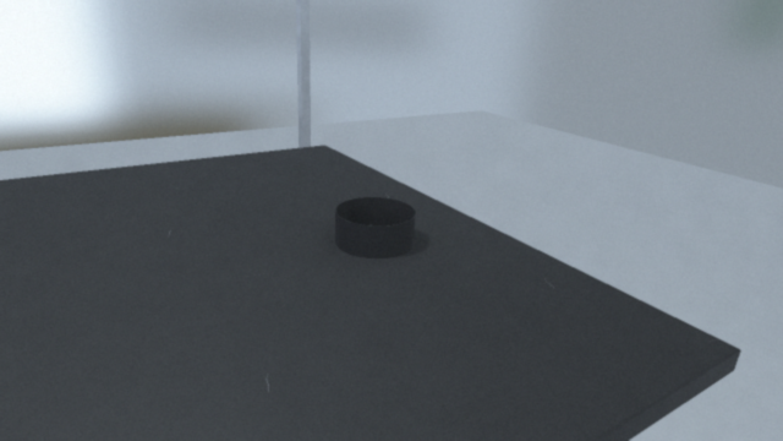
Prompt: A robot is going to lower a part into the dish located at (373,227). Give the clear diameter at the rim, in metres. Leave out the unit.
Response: 0.11

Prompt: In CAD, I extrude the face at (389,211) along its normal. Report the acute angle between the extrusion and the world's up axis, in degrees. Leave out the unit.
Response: 90

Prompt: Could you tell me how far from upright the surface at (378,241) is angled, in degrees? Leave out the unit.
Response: 0

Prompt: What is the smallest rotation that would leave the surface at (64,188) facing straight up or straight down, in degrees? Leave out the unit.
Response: 0

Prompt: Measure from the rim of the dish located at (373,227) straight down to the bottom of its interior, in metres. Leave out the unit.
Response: 0.05

